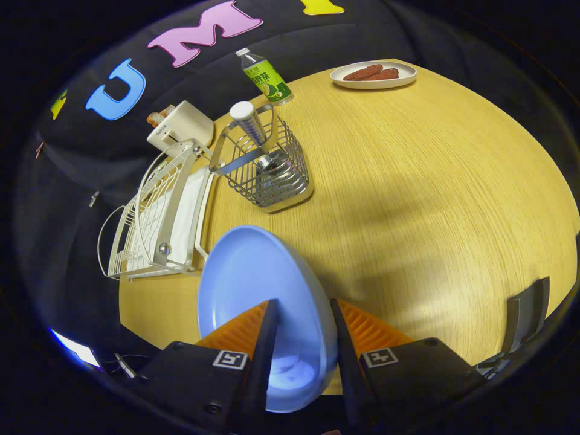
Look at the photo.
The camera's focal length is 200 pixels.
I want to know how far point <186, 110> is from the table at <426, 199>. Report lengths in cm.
Looks like 57.3cm.
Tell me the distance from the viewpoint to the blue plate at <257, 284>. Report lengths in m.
0.168m, roughly.
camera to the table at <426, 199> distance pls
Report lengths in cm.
That's 15.2cm.
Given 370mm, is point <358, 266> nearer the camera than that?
Yes.
